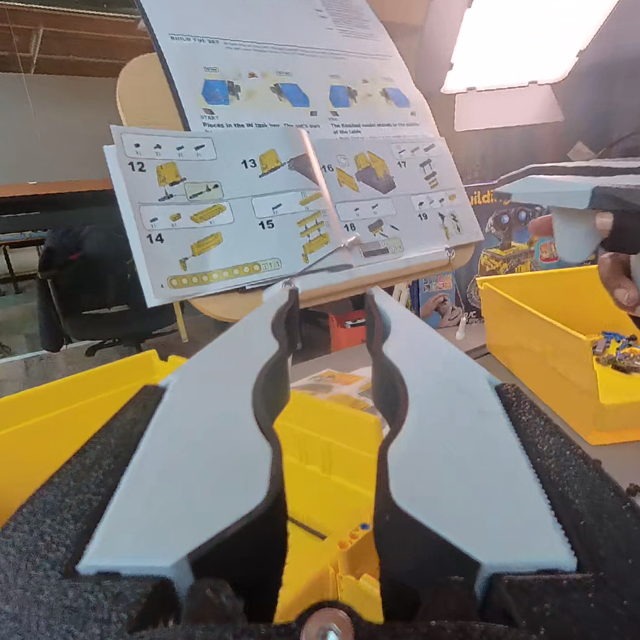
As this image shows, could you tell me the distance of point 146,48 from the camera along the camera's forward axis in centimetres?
398.3

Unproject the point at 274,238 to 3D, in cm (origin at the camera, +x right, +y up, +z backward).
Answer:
(-3.6, 6.5, -38.9)

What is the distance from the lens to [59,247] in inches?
93.28

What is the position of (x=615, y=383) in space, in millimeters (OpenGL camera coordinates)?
(327, -71, -499)

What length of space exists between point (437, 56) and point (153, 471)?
2.512 feet

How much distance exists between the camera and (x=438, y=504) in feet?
0.23

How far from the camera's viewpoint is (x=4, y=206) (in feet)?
4.97

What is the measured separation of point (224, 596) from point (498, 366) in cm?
58.9

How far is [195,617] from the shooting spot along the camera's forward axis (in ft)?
0.19

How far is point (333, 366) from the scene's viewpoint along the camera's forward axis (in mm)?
667

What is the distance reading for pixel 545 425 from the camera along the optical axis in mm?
84

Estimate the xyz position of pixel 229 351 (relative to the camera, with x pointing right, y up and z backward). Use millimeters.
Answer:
(-20, -8, -106)

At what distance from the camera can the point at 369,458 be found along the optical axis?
28.8cm

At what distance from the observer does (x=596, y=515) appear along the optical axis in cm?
6.7
